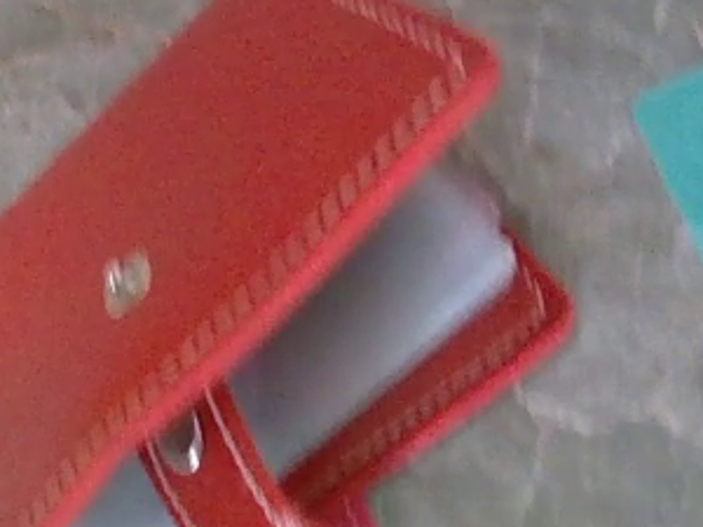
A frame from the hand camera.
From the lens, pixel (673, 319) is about 133 millimeters away.
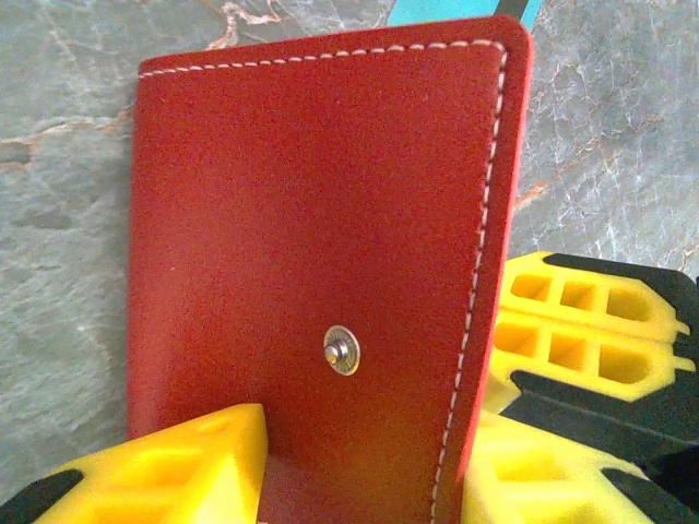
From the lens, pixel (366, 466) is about 73 millimeters away.
